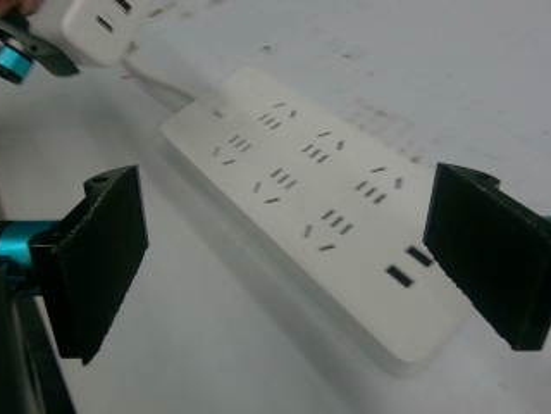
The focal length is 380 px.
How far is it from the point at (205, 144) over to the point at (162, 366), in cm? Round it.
14 cm
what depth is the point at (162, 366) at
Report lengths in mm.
197 mm
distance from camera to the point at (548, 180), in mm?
222 mm
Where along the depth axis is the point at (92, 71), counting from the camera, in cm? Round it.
37 cm
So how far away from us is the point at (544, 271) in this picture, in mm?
74 mm
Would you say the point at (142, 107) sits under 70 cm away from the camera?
yes
